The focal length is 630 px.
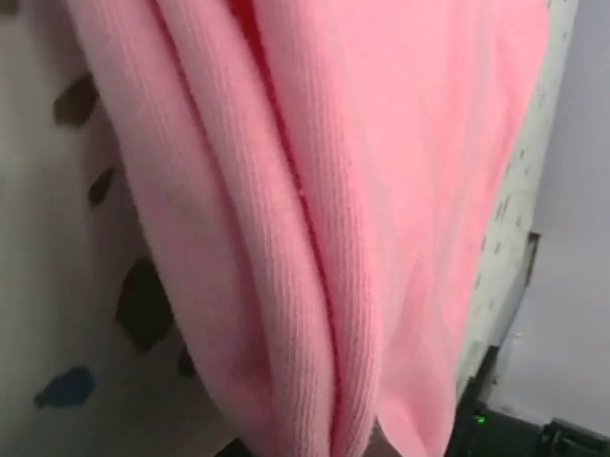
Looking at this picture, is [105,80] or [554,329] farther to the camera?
[554,329]

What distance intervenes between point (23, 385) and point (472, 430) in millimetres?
492

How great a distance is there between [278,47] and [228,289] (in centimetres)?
3.2

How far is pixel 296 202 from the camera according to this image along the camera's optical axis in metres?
0.083

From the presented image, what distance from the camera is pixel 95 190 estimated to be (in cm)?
9.5

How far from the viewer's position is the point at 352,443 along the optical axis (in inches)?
3.46

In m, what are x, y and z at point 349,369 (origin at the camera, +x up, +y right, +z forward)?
(-0.020, 0.006, 0.087)

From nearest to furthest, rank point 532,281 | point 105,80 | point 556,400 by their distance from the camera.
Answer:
1. point 105,80
2. point 532,281
3. point 556,400

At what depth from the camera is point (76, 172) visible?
91mm

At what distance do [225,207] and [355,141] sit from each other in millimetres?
19

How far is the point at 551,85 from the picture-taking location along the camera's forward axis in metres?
0.543

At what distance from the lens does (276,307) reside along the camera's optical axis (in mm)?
83

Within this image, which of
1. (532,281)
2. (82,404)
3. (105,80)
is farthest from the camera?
(532,281)

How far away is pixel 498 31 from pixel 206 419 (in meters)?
0.178

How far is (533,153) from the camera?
0.544m

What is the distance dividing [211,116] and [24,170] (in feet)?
0.083

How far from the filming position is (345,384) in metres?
0.087

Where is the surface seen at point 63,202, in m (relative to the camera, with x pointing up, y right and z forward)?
(0.003, -0.033, 0.090)

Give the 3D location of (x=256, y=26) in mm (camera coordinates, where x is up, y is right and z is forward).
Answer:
(25, -6, 83)

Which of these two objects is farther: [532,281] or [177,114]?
[532,281]

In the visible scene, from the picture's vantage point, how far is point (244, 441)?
93mm

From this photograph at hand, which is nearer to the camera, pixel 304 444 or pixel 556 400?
pixel 304 444

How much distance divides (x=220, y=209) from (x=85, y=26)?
0.026 m
